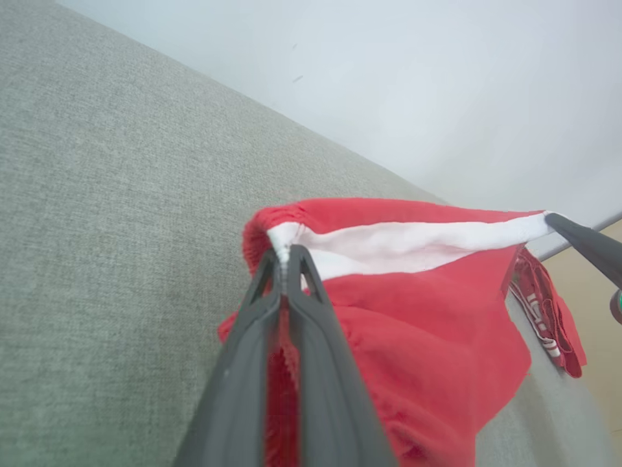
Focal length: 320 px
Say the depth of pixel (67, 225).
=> Seen from the camera, pixel (67, 225) lies at a depth of 12.2 centimetres.
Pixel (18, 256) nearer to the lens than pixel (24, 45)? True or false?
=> true
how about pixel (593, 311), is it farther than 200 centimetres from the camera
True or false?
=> false
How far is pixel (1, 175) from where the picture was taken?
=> The distance from the camera to pixel (1, 175) is 11.6 centimetres.
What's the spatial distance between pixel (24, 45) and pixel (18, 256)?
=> Pixel (24, 45) and pixel (18, 256) are 15.1 centimetres apart.
